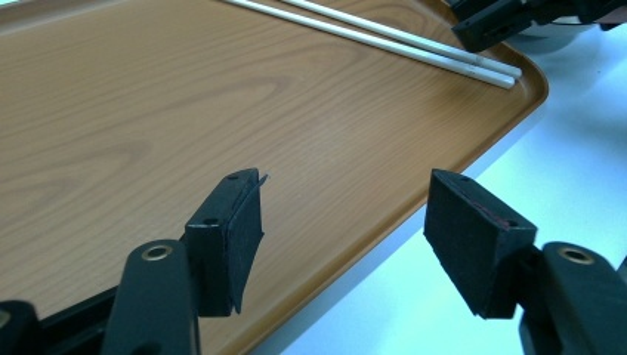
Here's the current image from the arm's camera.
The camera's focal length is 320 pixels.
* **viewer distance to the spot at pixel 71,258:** 5.8 inches
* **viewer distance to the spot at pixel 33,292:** 5.4 inches
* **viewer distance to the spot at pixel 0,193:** 6.2 inches
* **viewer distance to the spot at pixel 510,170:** 8.2 inches
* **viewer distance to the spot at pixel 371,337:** 5.8 inches
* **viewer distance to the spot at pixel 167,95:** 8.0 inches
